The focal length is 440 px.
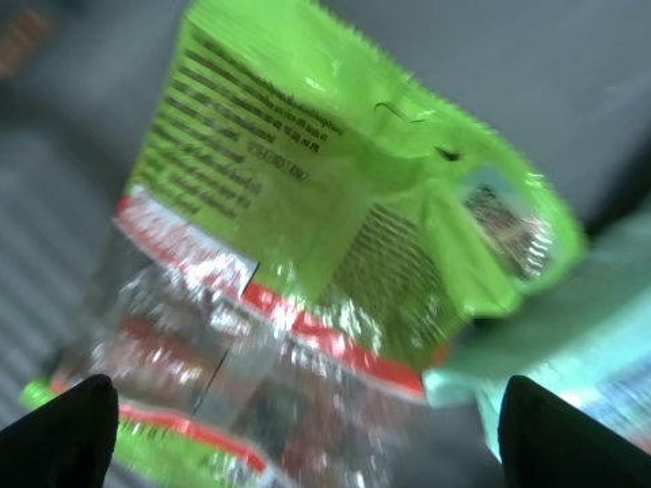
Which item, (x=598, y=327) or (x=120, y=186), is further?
(x=120, y=186)

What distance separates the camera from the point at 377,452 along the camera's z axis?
17.6 centimetres

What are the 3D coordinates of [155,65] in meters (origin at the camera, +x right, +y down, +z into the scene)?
(-0.056, -0.059, 0.142)

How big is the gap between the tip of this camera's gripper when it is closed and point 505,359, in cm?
7.4

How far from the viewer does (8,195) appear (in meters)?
0.15

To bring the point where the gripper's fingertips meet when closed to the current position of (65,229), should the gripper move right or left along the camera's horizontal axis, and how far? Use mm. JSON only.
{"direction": "left", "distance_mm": 90}

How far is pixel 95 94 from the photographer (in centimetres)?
14.5

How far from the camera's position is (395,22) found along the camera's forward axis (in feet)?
0.45

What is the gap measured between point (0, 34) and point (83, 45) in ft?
0.07

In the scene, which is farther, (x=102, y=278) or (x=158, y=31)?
(x=102, y=278)

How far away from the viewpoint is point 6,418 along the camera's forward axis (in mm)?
180

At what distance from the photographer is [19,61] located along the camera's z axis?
0.14 meters

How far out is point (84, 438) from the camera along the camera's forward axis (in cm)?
8.2

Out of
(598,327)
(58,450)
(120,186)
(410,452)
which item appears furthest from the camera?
(410,452)

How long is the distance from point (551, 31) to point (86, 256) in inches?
6.89

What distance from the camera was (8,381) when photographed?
0.18m

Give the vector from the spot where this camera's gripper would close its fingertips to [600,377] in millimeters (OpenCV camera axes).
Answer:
(83, 4, 32)

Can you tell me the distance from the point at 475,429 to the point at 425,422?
0.063 ft

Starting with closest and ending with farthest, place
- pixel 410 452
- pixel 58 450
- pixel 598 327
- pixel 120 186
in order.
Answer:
1. pixel 58 450
2. pixel 598 327
3. pixel 120 186
4. pixel 410 452

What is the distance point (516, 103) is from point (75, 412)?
0.15 meters

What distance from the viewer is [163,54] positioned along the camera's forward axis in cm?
14.1

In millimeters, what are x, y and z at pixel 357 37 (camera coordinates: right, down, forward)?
(10, -65, 139)

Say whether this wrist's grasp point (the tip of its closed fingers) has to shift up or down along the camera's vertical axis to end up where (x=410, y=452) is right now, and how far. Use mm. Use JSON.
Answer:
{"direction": "down", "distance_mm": 49}

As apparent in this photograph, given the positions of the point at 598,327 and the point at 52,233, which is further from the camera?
the point at 52,233

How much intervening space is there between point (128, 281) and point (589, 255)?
159 millimetres

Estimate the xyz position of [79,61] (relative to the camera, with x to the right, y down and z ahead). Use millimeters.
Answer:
(-82, -61, 141)

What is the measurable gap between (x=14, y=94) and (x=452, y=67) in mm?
144
